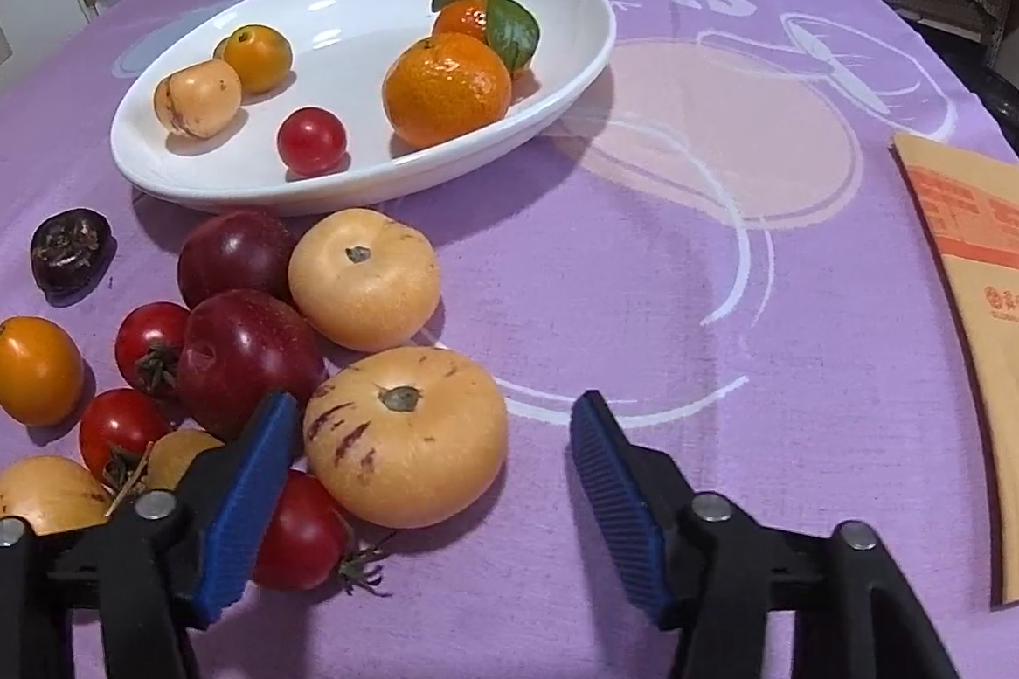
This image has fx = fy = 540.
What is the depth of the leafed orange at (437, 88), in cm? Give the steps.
True span: about 4.6 cm
Edges: (384, 109), (503, 64)
Span in pixels = sqrt((503 - 384)^2 + (109 - 64)^2) = 127 px
Distance = focal length * true span / span in pixels = 540 * 4.6 / 127 = 19.6 cm
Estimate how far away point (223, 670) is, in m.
0.100
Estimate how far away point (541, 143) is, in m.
0.217
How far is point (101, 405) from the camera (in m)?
0.128
